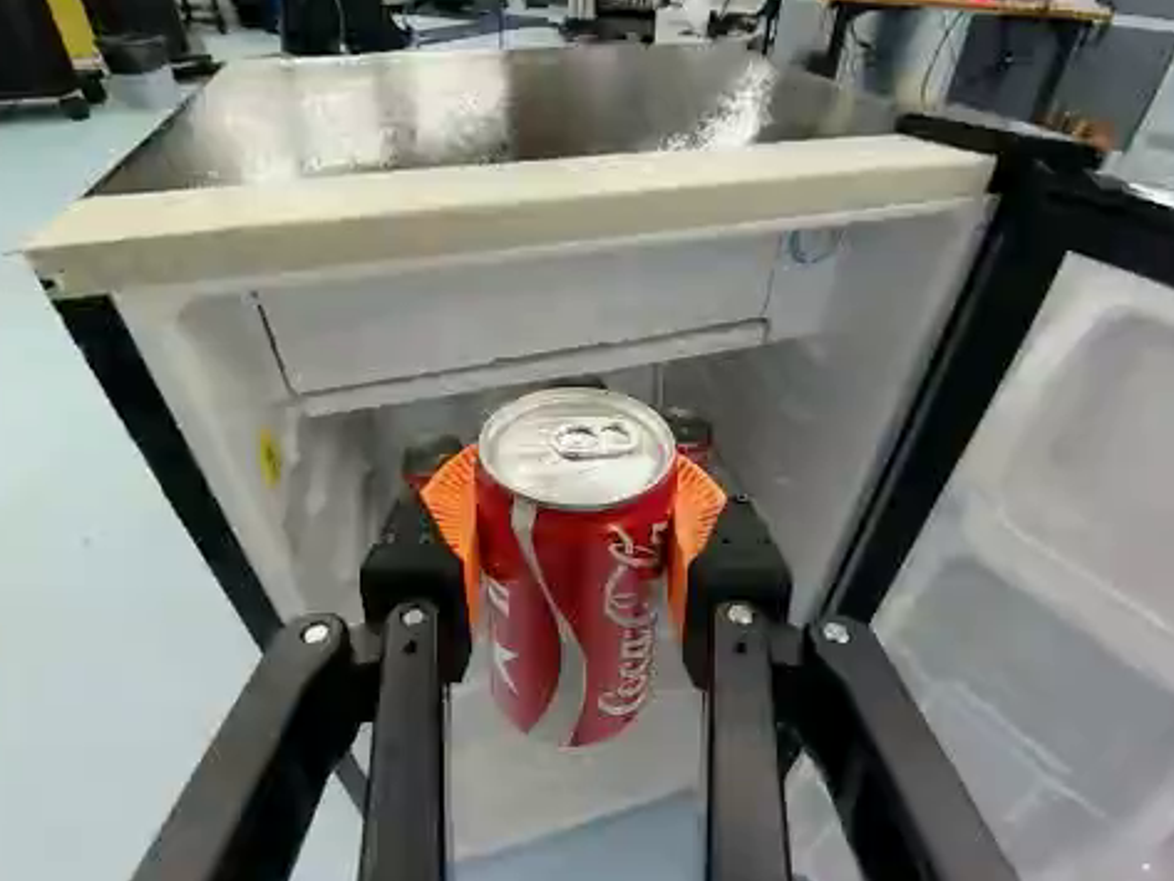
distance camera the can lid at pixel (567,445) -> That's 0.160 m.
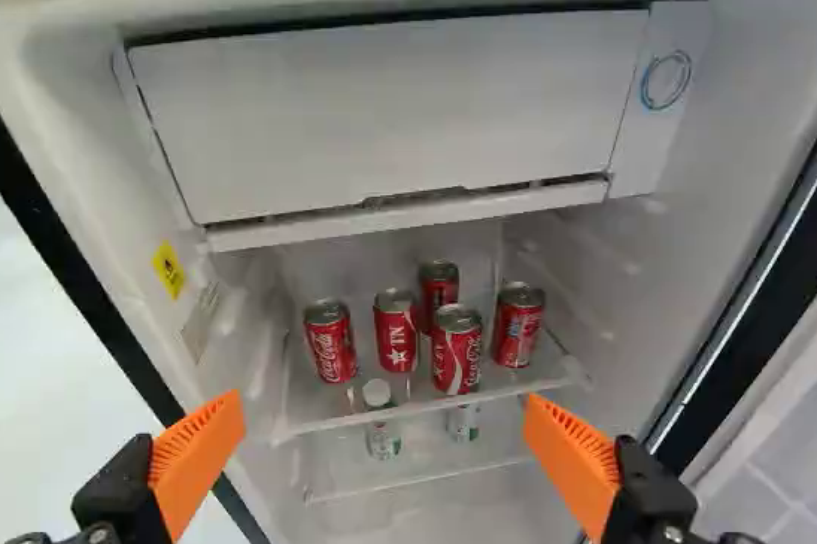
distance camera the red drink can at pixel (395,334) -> That's 0.443 m.
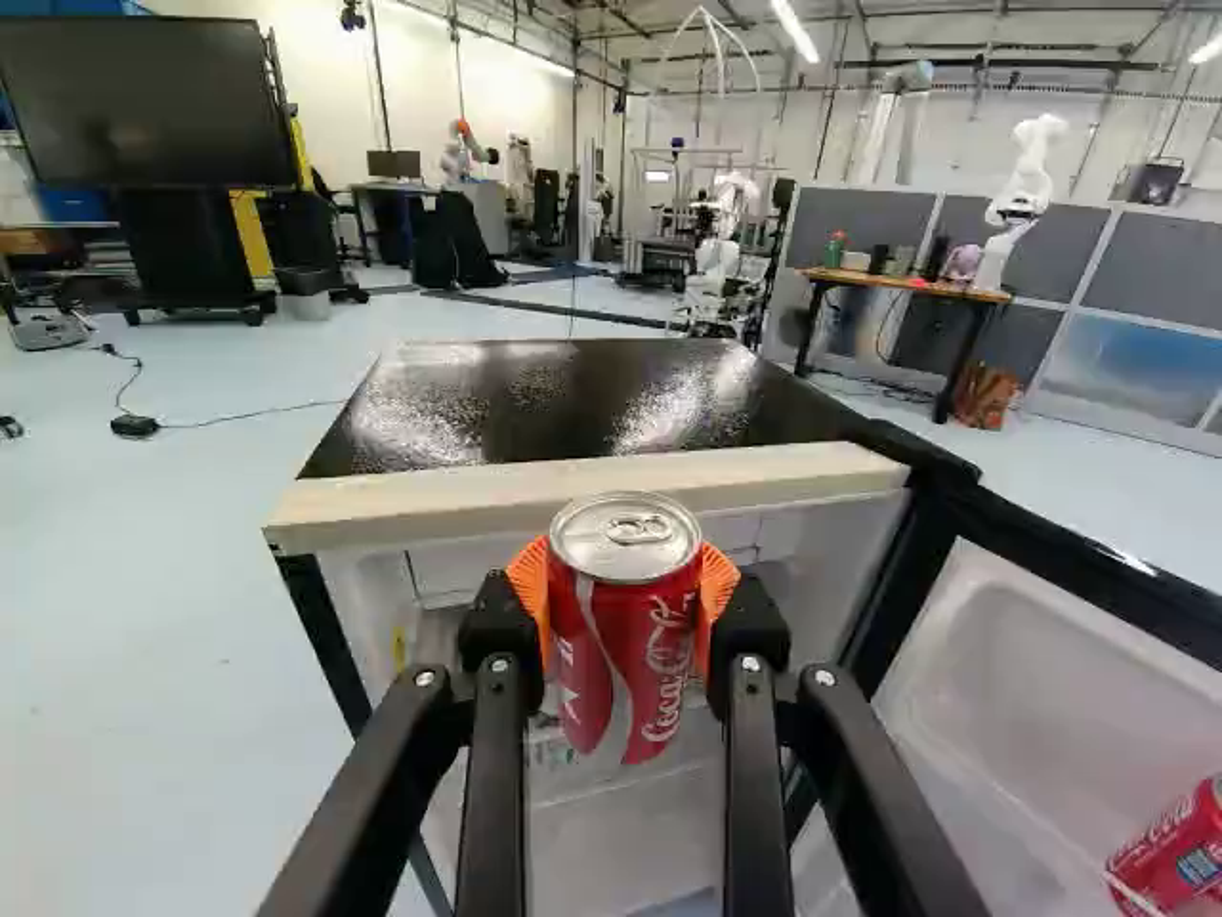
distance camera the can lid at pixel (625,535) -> That's 0.160 m.
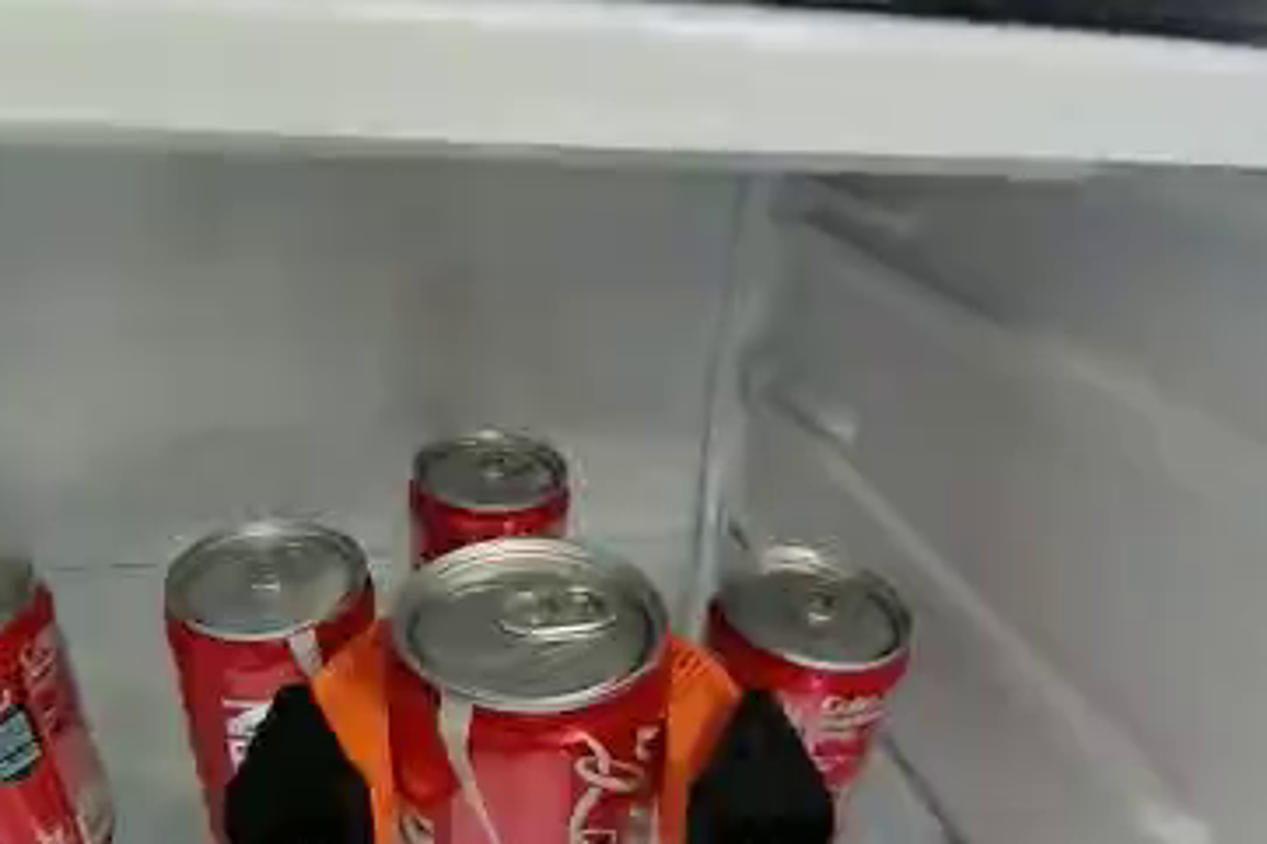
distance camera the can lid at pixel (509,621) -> That's 0.162 m.
